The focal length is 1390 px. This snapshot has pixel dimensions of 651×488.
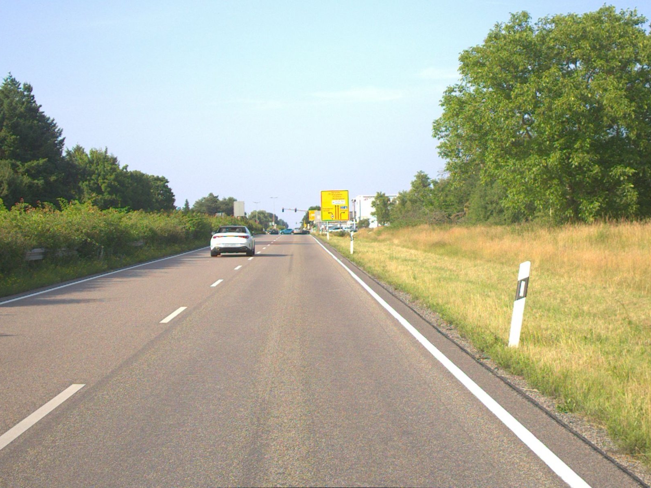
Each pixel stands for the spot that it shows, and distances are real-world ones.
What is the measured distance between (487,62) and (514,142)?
3730 millimetres

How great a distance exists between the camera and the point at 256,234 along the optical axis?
6097 cm

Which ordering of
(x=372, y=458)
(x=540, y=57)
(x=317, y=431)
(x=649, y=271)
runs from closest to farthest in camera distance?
(x=372, y=458) < (x=317, y=431) < (x=649, y=271) < (x=540, y=57)

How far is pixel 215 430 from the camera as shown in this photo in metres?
10.1

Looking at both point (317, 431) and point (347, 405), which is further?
point (347, 405)

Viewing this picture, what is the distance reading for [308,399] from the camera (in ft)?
39.1

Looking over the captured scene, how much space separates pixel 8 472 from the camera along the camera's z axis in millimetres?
8380

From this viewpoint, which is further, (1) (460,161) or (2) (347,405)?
(1) (460,161)

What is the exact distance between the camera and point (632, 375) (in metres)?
13.1

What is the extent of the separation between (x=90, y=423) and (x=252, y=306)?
47.7 feet

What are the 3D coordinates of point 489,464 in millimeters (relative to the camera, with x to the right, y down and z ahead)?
(1038, 1388, 8857)

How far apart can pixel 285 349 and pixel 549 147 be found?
147 feet

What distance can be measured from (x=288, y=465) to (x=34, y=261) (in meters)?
26.5

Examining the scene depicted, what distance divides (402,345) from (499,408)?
5.71 meters

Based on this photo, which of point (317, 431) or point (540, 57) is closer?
point (317, 431)

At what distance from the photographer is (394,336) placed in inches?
729

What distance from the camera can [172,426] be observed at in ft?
34.2

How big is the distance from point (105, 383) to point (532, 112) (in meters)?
47.3

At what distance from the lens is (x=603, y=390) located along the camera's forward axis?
1233 centimetres

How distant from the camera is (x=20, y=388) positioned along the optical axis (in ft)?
41.0

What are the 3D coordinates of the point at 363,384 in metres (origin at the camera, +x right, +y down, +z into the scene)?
(0.35, 1.31, 13.03)

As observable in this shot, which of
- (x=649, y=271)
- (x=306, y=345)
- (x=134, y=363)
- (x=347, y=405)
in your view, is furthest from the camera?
(x=649, y=271)

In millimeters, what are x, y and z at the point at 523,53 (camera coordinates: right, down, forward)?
(8466, -8057, 59505)
